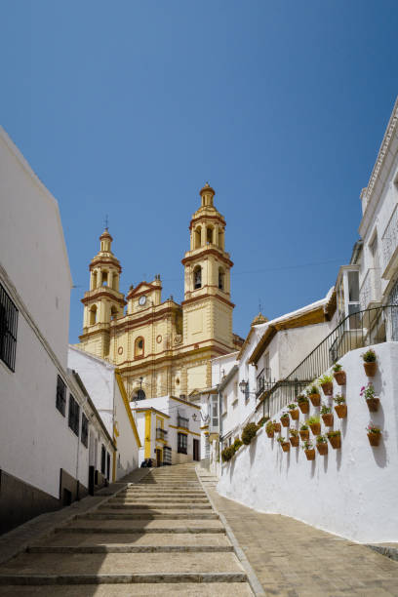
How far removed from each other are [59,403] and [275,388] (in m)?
5.86

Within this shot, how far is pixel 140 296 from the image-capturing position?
220 ft

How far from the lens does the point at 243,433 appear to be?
746 inches

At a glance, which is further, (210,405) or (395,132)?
(210,405)

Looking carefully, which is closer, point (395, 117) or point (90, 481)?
point (395, 117)

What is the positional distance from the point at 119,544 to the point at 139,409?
38.1 meters

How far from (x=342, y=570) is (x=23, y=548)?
4.31 m

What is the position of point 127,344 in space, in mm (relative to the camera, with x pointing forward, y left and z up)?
(65500, 7308, -4723)

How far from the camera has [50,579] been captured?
7402mm

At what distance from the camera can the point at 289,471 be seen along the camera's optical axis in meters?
14.0

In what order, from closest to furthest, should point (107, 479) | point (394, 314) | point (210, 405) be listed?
point (394, 314) < point (107, 479) < point (210, 405)

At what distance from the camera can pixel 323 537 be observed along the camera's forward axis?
10.3 meters

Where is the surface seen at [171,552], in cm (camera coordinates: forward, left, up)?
(929, 40, -367)

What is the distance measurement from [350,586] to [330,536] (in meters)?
3.48

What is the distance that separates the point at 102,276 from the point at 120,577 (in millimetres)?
65285

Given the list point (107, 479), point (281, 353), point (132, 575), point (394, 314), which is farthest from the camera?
point (107, 479)

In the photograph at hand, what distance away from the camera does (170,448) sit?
4938cm

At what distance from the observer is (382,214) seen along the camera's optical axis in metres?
14.4

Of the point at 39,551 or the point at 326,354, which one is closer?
the point at 39,551

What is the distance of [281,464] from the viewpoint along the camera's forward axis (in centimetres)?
1482

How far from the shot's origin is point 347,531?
1009cm

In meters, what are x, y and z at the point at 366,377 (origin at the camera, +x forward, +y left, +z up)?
(10.20, -2.66, -1.25)

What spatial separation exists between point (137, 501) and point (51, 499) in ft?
12.2
